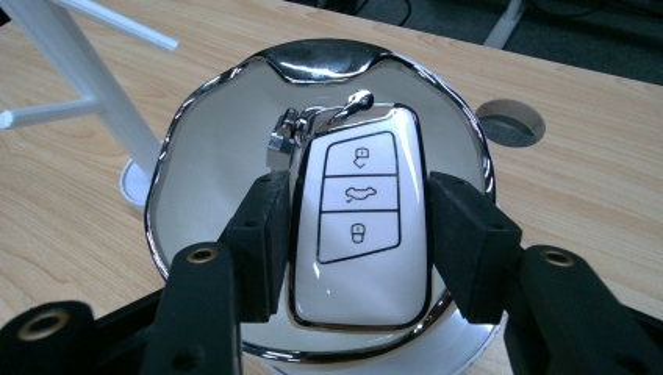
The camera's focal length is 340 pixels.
Measured from the camera, the point at <316, 75> is 12.1 cm away.
Measured from the camera, the white key fob at <360, 258> is 9.0 cm away.
Measured from the camera, the shiny bowl at <233, 100> is 14.8 cm away.
Measured from the camera, the point at <169, 203> is 13.5 cm away.
Measured from the camera, the point at <319, 152> is 10.2 cm away.
Measured from the camera, the point at <501, 21> is 133.0 cm away.
